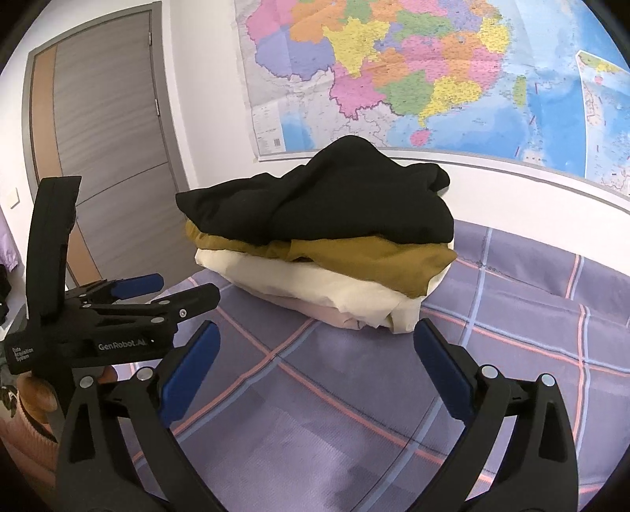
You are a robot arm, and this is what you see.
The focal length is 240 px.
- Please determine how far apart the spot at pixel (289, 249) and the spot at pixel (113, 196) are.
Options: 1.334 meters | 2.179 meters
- 1.334 meters
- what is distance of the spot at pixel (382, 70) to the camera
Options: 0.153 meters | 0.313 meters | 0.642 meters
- 0.313 meters
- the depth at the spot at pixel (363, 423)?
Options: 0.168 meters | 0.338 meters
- 0.168 meters
